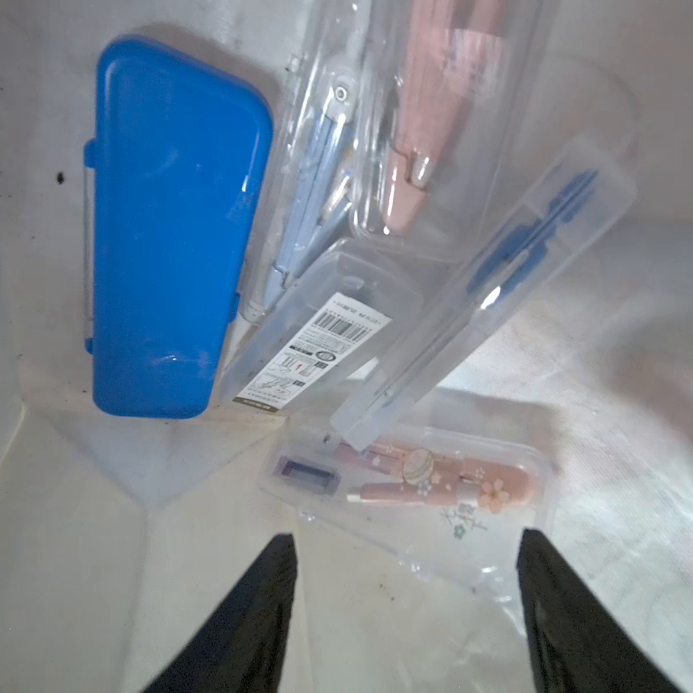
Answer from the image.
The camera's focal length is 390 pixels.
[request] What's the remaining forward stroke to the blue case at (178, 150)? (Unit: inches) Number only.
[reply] 3.0
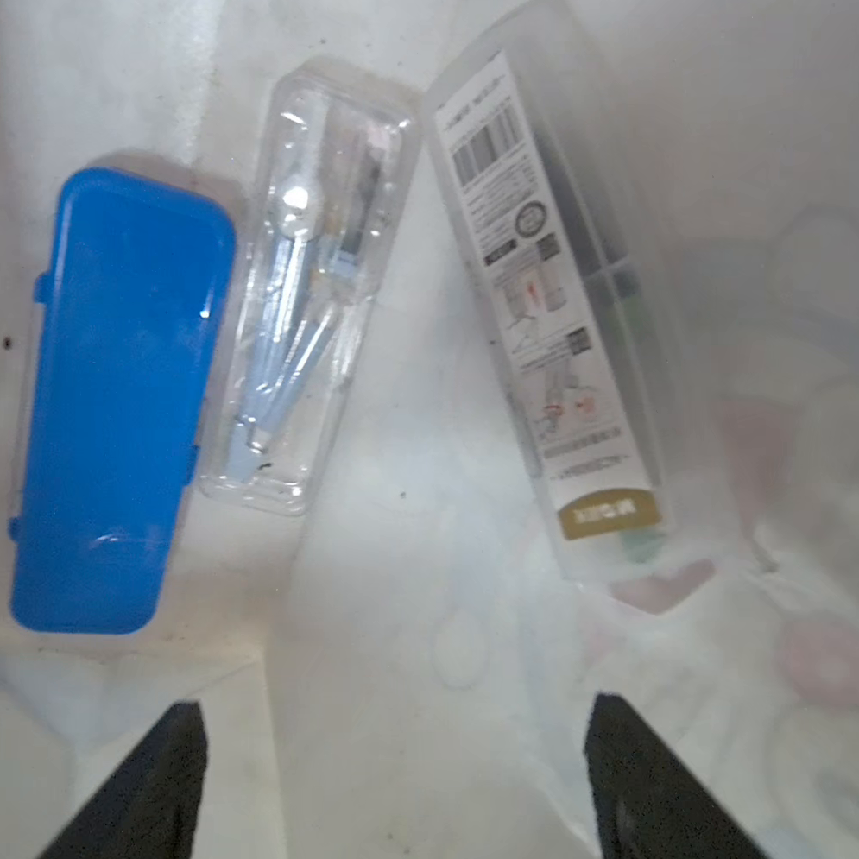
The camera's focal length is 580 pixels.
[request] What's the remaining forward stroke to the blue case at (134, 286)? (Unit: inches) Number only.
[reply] 4.6
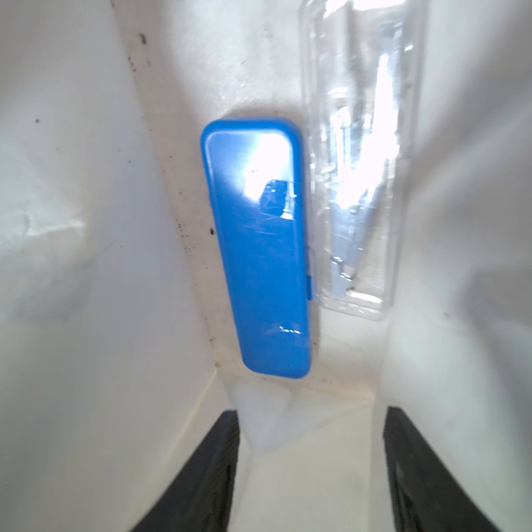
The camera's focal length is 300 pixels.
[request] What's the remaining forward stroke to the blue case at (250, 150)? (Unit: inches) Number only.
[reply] 3.3
